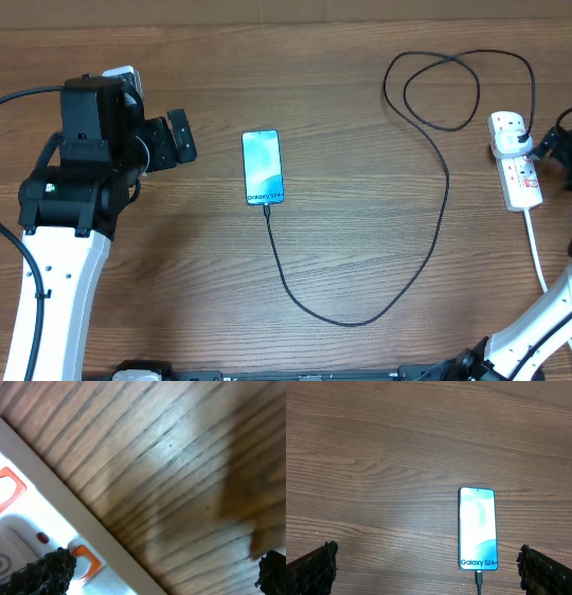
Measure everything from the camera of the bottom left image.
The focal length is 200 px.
**Determine the lateral and vertical displacement of the end effector required to align it with the red switch at pixel (1, 490) in the tool frame. Measure in centimeters. Leave out the unit. Use signs: + is right and down.**
-8.3, -3.0

**How far ahead of your fingertips is the red switch at pixel (1, 490), counting only the way the gripper faces? Measure in centimeters. Leave out the unit.**
1.4

